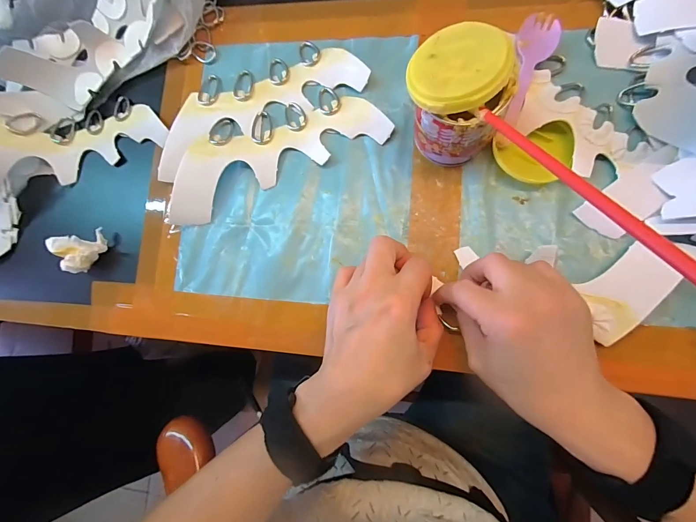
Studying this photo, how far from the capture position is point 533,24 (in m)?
0.277

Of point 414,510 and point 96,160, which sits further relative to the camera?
point 96,160

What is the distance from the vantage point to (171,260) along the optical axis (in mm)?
326

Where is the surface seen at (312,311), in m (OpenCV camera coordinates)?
(-0.031, 0.044, 0.298)

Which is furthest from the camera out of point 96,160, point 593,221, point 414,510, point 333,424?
point 96,160

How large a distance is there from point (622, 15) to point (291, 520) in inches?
19.62

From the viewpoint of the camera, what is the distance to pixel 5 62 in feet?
1.106

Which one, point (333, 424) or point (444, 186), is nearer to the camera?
point (333, 424)

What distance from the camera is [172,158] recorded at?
12.68 inches

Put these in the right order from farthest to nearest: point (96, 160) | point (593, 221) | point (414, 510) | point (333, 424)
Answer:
point (96, 160)
point (414, 510)
point (593, 221)
point (333, 424)

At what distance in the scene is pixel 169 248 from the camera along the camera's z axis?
0.329m

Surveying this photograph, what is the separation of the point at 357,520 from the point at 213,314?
21.8 centimetres

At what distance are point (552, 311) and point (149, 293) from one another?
0.334 metres

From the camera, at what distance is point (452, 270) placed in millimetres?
283

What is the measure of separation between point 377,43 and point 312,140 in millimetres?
110

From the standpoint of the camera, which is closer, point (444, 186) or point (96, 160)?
point (444, 186)

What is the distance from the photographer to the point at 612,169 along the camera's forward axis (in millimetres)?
266

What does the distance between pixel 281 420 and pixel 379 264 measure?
0.125 m

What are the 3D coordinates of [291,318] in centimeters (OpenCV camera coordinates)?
(-5.0, 5.0, 30.3)

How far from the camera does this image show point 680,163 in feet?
0.812

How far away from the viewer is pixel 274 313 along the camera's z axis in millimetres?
305

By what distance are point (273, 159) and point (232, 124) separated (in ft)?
0.195

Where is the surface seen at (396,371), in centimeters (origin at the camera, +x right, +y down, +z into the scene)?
(3.2, 7.2, 22.6)
